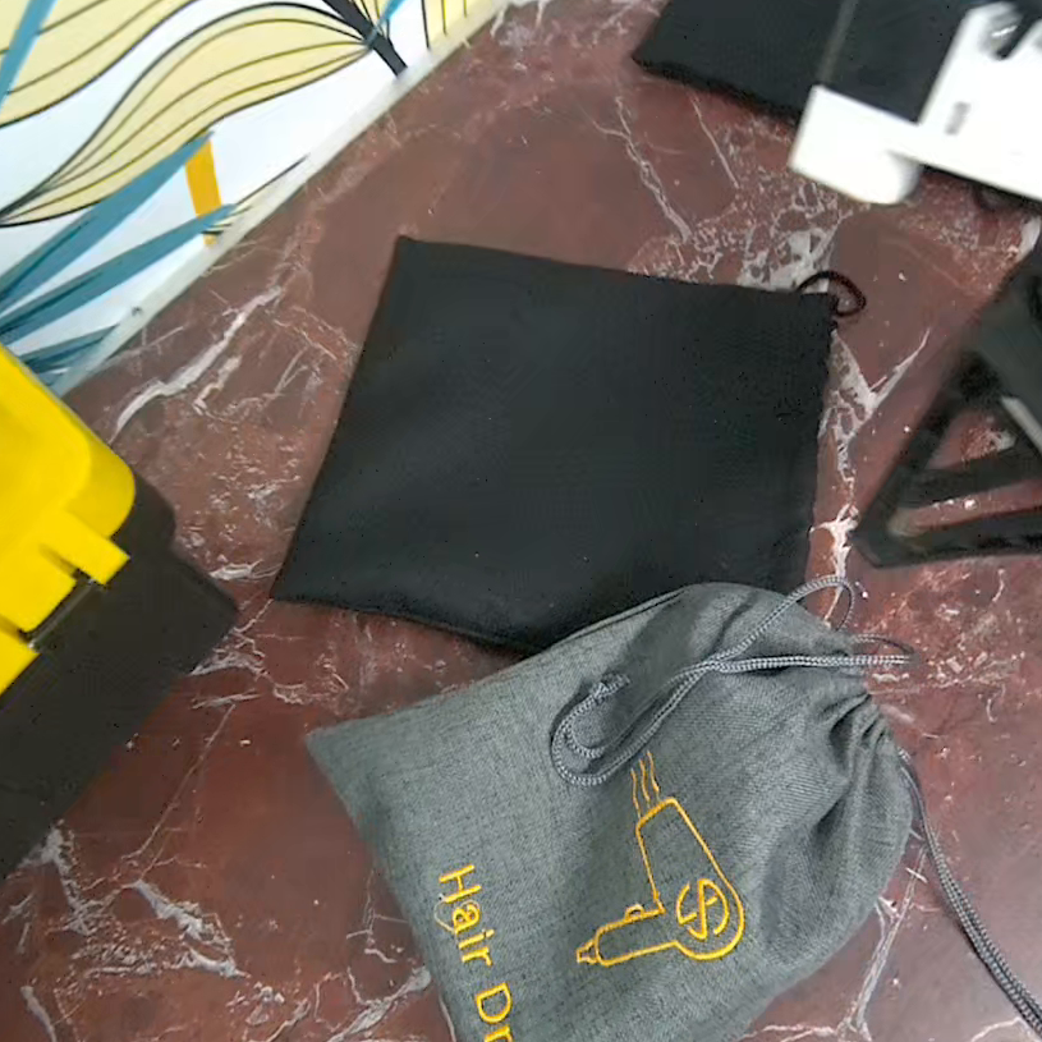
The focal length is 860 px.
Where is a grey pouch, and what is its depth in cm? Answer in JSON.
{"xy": [632, 817], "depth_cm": 32.2}
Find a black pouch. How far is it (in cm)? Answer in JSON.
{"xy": [572, 445], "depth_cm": 43.6}
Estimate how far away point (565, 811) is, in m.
0.341
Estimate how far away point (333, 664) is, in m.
0.426
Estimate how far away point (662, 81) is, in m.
0.516
